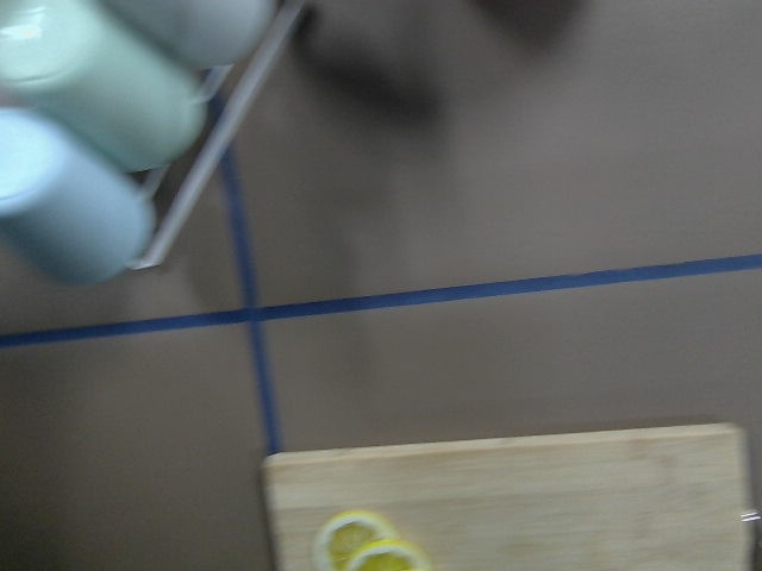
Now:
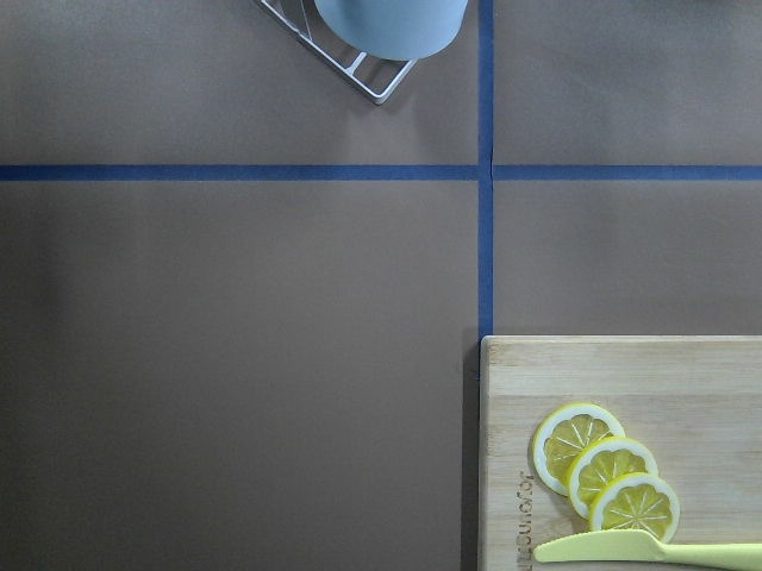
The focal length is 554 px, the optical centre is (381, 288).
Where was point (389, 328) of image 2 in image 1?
[193, 456]
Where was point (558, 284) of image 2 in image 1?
[330, 405]
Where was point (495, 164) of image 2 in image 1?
[263, 307]
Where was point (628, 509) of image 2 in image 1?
out of view
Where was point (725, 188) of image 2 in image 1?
[471, 303]
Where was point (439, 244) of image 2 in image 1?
[223, 381]
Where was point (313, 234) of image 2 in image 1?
[120, 384]
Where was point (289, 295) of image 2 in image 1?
[109, 435]
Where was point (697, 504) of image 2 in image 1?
out of view
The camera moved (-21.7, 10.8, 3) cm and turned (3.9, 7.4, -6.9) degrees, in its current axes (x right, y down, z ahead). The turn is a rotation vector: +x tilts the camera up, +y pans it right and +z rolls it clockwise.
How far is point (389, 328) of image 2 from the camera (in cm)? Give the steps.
In image 1: (193, 456)
Lens distortion: small
Corrected for the turn = (193, 456) rotated by (-3.9, -7.4, 6.9) degrees = (80, 479)
Shift in x = 80 - 389 = -309 px
Pixels from centre = 80 - 381 = -301 px
Depth = (focal length * move right - pixels from centre * move ahead) / shift = (554 * (-21.7) - (-301) * 3) / (-309) = (-12021.8 - (-903)) / (-309) = -11118.8 / (-309) = 36.0 cm
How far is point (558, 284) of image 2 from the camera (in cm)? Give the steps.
In image 1: (330, 405)
Lens distortion: small
Corrected for the turn = (330, 405) rotated by (-3.9, -7.4, 6.9) degrees = (238, 436)
Shift in x = 238 - 558 = -320 px
Pixels from centre = 238 - 381 = -143 px
Depth = (focal length * move right - pixels from centre * move ahead) / shift = (554 * (-21.7) - (-143) * 3) / (-320) = (-12021.8 - (-429)) / (-320) = -11592.8 / (-320) = 36.2 cm
